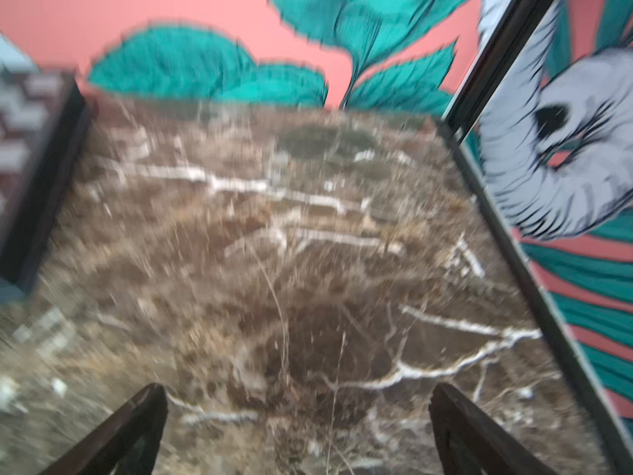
**Question:** Needed: the hand-frame displacement taking the fingertips to the chessboard at pixel (3,126).
**Answer:** left: 273 mm, up: 70 mm, forward: 201 mm

